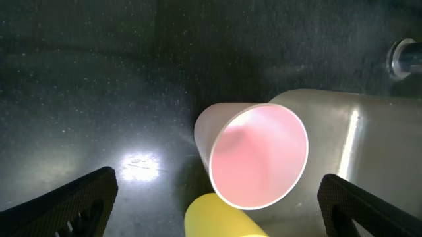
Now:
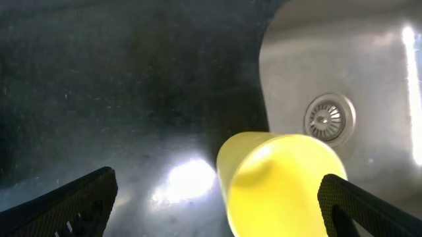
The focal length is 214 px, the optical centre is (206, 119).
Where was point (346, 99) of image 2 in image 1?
hidden
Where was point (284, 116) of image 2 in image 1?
hidden
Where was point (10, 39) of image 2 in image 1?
[19, 63]
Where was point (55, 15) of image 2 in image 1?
[73, 51]
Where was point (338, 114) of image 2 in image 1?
hidden
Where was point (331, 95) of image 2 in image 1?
hidden
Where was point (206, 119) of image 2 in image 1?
[187, 177]
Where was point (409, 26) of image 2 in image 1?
[358, 109]
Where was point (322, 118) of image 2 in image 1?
hidden
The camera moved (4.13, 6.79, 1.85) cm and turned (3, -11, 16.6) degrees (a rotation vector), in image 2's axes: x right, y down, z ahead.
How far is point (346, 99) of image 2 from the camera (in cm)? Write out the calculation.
Match in image 1: hidden, so can't triangulate
Depth ≈ 45.0 cm
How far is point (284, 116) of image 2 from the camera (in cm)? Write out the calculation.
Match in image 1: hidden, so can't triangulate
Depth ≈ 42.8 cm
